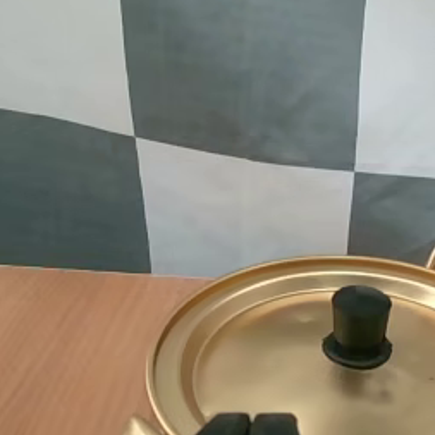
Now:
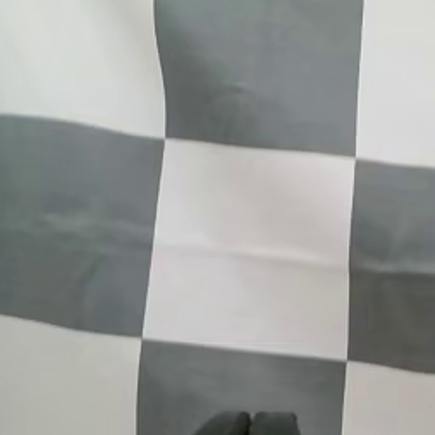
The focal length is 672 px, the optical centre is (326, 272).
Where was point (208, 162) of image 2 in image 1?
out of view
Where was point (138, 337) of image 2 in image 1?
out of view
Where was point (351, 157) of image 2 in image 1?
out of view
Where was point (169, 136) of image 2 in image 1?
out of view
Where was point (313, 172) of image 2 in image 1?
out of view
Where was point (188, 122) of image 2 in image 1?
out of view
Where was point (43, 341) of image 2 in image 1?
out of view
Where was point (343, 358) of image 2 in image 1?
out of view
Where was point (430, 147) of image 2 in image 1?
out of view
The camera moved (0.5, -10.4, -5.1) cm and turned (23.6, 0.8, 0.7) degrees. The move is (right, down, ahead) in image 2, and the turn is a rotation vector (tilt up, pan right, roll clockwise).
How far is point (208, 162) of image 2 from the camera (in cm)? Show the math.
Match in image 1: out of view, so can't triangulate
Depth by eye ~ 50.8 cm
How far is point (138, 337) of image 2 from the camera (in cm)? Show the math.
Match in image 1: out of view, so can't triangulate
Depth by eye ~ 50.0 cm
